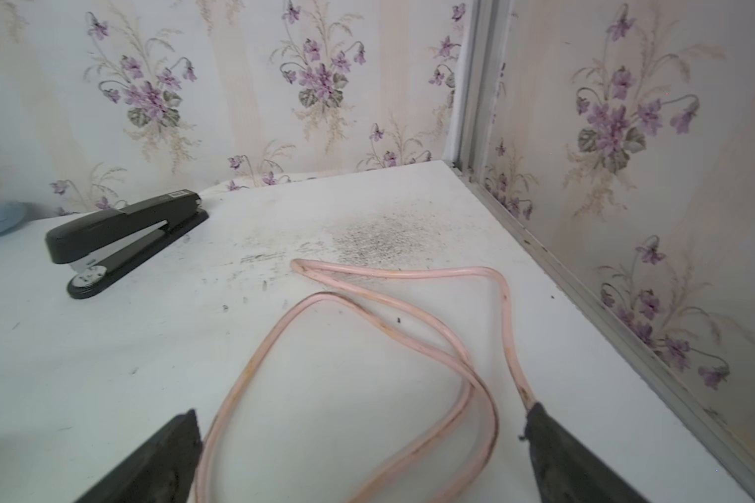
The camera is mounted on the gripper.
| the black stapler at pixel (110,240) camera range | 0.324 m. |
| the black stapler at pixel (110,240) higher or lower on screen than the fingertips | Higher. |
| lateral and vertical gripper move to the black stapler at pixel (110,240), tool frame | Left: 0.242 m, down: 0.054 m. |
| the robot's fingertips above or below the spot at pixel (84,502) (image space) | Above. |
